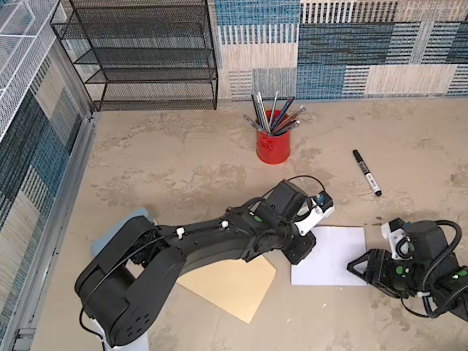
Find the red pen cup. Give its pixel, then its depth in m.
(272, 148), 1.036 m
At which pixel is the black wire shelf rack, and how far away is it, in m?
(130, 48), 1.105 m
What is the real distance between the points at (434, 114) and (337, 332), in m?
0.69
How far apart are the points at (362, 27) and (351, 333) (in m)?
0.74
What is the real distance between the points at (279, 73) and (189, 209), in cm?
46.8
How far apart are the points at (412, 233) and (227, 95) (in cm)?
71.1
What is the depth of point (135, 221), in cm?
52.4
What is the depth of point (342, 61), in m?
1.16
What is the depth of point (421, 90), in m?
1.25
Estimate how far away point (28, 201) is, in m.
0.96
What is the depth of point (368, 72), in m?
1.20
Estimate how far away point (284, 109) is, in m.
1.04
